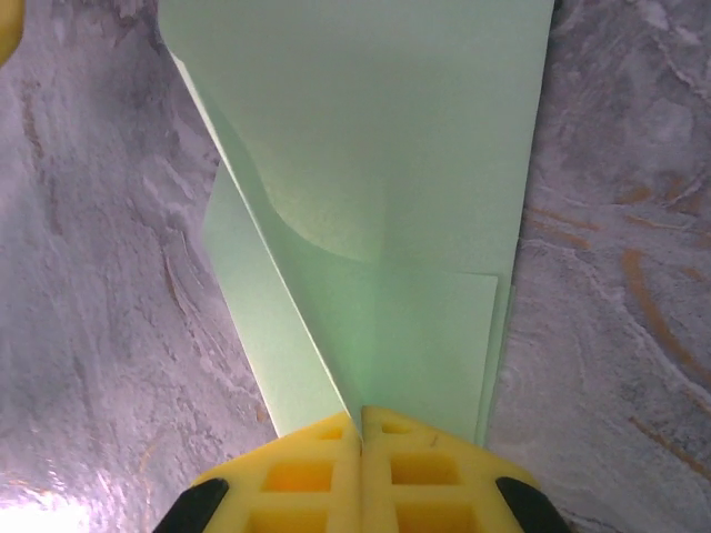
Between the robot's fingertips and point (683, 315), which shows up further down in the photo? The robot's fingertips.
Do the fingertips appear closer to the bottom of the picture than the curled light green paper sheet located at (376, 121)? Yes.
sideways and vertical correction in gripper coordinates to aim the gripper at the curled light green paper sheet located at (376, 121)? Right by 0.004 m, up by 0.058 m.
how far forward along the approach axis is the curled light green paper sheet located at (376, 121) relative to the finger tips Roughly 0.047 m.
